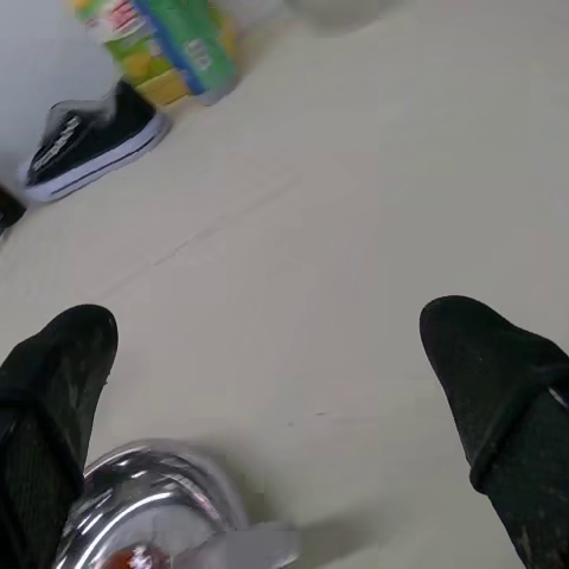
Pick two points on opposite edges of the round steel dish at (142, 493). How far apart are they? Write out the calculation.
True size ≈ 4.6 cm
Edge pixels: (133, 442), (152, 543)
Size in the image = √((152 − 133)² + (543 − 442)²) = 103 px
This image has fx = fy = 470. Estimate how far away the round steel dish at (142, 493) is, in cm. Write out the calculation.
Distance = focal length × true size ÷ size in the image = 470 × 4.6 ÷ 103 = 21.0 cm
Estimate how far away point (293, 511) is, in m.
0.188
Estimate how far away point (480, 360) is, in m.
0.077
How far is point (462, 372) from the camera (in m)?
0.084
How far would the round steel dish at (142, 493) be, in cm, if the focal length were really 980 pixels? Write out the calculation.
Distance = focal length × true size ÷ size in the image = 980 × 4.6 ÷ 103 = 43.8 cm
